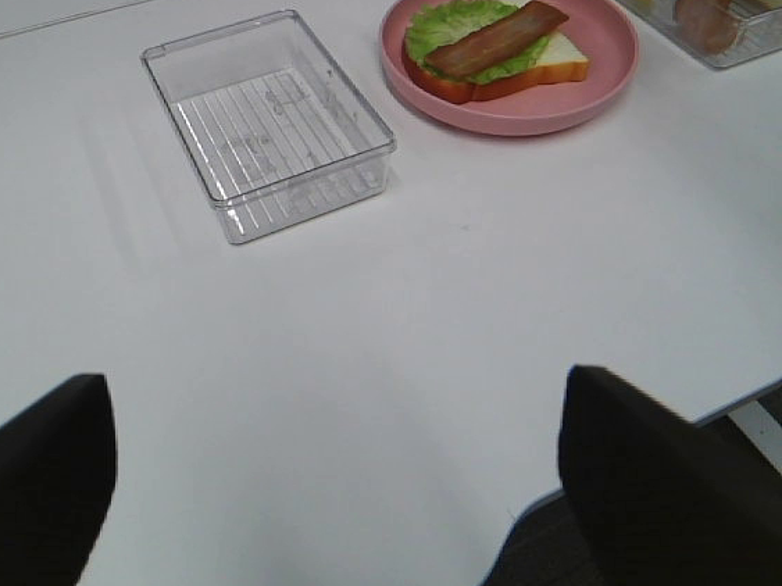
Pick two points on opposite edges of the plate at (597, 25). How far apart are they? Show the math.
Real span: about 20.4 cm
Edge pixels: (381, 52), (638, 52)
Apparent span = 638 - 381 = 257 px
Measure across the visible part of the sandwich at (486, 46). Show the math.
Real span: about 13.1 cm
Edge pixels: (405, 63), (558, 31)
Apparent span = sqrt((558 - 405)^2 + (63 - 31)^2) = 156 px
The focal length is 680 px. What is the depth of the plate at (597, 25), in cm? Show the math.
Distance from the camera = focal length * real span / apparent span = 680 * 20.4 / 257 = 54.0 cm
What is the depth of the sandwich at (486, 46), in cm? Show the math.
Distance from the camera = focal length * real span / apparent span = 680 * 13.1 / 156 = 57.1 cm
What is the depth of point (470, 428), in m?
0.379
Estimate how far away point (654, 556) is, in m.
0.092
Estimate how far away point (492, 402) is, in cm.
38.9
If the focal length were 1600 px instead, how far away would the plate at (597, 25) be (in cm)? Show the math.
Distance from the camera = focal length * real span / apparent span = 1600 * 20.4 / 257 = 127.0 cm
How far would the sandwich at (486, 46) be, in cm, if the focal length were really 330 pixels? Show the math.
Distance from the camera = focal length * real span / apparent span = 330 * 13.1 / 156 = 27.7 cm
